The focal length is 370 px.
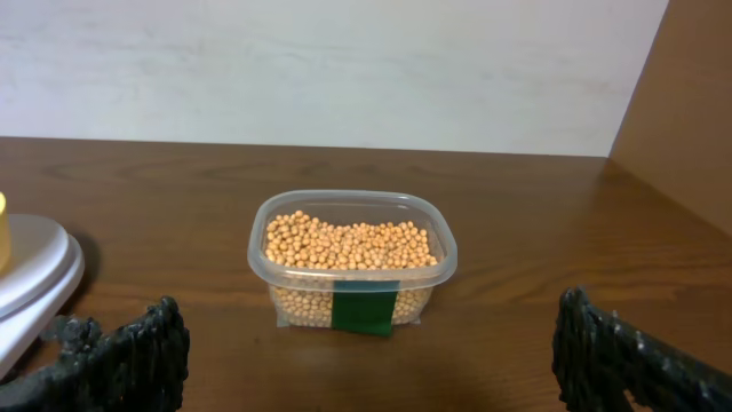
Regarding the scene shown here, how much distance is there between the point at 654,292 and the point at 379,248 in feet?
0.96

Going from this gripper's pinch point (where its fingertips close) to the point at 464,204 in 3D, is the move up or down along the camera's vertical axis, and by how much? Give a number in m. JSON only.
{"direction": "up", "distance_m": 0.034}

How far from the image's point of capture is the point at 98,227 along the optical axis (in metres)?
0.39

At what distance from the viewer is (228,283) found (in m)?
0.34

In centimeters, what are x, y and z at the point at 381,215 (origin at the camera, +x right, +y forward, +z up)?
(1.8, 34.9, -1.1)

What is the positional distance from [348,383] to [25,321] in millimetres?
231

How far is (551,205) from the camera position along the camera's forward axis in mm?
507

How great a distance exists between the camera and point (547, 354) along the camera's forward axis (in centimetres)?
29.5

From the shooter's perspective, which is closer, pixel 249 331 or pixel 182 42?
pixel 249 331

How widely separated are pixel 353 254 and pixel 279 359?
3.73 inches

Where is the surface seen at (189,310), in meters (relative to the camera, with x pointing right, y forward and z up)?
(-0.144, 0.307, -0.089)

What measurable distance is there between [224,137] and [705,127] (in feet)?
2.32

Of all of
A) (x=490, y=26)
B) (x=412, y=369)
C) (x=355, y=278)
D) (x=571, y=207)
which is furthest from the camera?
(x=490, y=26)

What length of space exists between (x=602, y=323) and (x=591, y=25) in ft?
2.16

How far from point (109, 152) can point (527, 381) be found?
1.979ft

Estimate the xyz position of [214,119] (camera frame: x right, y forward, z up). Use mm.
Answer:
(-229, 572, 130)

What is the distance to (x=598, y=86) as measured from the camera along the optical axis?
0.62 metres

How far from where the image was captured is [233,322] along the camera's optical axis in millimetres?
299

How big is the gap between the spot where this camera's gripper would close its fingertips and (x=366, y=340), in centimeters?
21.3

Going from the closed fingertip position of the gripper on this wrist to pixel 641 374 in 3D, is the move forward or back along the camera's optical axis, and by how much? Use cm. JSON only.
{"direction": "back", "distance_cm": 3.1}

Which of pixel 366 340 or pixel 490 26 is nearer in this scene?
pixel 366 340

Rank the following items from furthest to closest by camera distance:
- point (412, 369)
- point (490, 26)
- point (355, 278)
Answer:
point (490, 26) > point (412, 369) > point (355, 278)

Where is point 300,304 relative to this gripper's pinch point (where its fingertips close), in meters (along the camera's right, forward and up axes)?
(-0.046, 0.180, -0.040)

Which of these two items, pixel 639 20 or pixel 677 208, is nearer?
pixel 677 208

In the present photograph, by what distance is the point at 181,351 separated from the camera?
94mm

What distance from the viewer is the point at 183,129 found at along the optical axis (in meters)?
0.57

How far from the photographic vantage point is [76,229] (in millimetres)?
387
